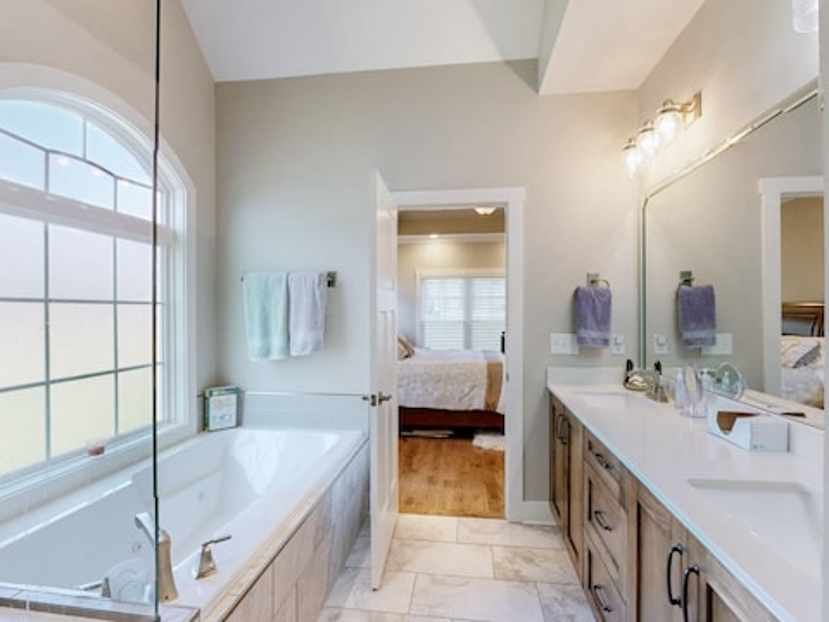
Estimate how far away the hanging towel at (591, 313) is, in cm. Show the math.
Edges: (591, 285), (591, 348)
Real size ≈ 36.9 cm
Size in pixels = 348 - 285 = 63 px
Focal length ≈ 420 px
Depth = focal length * real size / size in pixels = 420 * 36.9 / 63 = 246.0 cm
